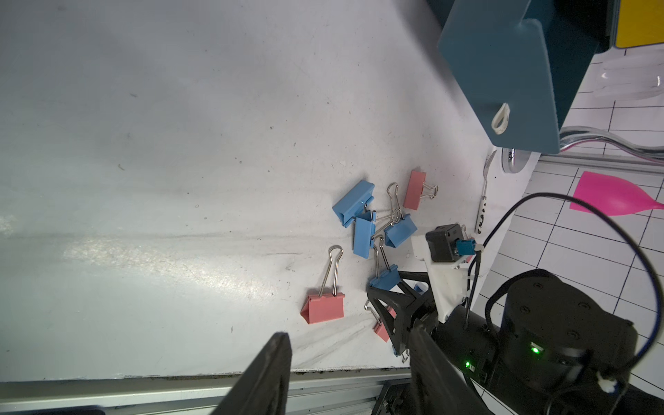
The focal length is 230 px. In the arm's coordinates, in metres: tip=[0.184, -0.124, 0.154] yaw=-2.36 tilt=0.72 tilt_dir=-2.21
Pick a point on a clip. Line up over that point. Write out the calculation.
Clip: pixel (358, 197)
Spot straight below the gripper: (233, 225)
Error right in the picture ≈ 0.127 m
Error up in the picture ≈ -0.002 m
Picture right, in the arm's axes = (cos(yaw), sin(yaw)) = (cos(-2.36), sin(-2.36)) = (-0.710, -0.704)
Picture up, in the arm's axes = (-sin(yaw), cos(yaw)) = (0.704, -0.710)
Move = error right × picture right + error up × picture up = 0.127 × (-0.710, -0.704) + (-0.002) × (0.704, -0.710) = (-0.092, -0.088) m
Target = tip + move = (0.184, -0.124) + (-0.092, -0.088) = (0.092, -0.212) m
Distance to move = √((-0.092)² + (-0.088)²) = 0.127 m
Already lined up (within 0.02 m)? 0.127 ≥ 0.02, so no
